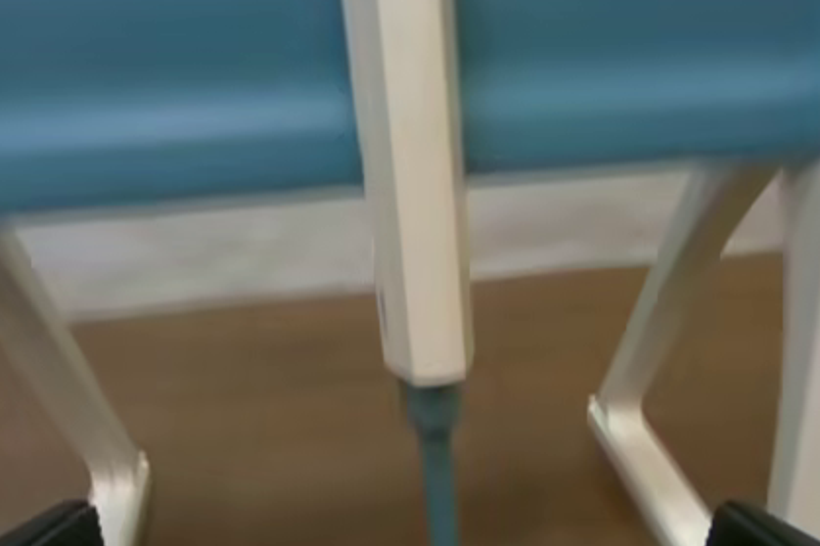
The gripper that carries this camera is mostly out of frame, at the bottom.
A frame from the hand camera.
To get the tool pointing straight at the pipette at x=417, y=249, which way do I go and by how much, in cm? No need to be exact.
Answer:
Right: 0 cm; up: 1 cm.
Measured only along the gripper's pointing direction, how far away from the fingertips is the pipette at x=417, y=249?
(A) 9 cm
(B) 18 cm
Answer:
A
